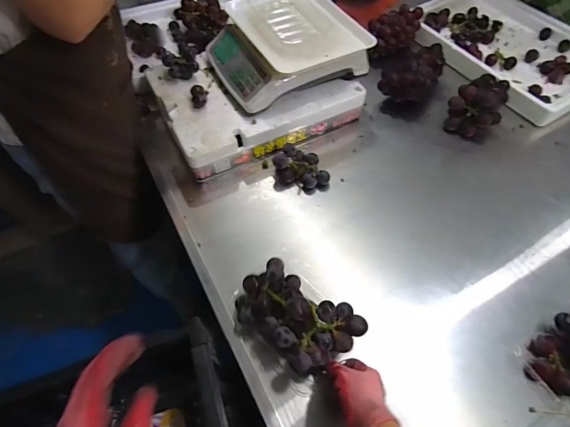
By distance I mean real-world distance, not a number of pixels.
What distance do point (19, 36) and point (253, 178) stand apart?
429mm

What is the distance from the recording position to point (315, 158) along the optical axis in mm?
697

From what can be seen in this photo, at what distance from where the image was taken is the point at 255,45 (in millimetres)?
677

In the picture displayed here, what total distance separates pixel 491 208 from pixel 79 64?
2.600 feet

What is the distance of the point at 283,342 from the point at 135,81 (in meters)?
0.677

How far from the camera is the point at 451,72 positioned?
0.881m

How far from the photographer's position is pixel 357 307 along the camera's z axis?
67.0 centimetres

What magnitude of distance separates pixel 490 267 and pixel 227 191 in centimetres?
50.9

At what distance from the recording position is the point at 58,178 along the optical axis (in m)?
0.684

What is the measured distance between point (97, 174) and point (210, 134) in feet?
0.808

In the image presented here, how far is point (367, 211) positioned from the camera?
0.689 m

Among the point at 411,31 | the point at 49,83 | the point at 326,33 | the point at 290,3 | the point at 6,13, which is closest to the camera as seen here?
the point at 6,13

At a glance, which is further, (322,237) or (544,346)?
(322,237)

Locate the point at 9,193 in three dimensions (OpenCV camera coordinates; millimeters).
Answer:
(-1073, -79, 1361)

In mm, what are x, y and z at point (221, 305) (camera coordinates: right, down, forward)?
(-98, 142, 540)

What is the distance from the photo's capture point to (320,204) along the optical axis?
693mm

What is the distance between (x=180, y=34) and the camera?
36.48 inches

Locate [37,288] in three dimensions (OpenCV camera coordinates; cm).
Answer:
(-114.4, 34.6, 161.5)

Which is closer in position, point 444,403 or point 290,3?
point 444,403

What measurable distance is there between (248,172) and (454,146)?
454 millimetres

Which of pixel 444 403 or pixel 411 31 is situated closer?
pixel 444 403

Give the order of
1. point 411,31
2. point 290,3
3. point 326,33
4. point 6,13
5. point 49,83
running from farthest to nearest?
point 411,31 > point 290,3 > point 326,33 > point 49,83 > point 6,13

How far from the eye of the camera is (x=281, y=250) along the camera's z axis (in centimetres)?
67.9
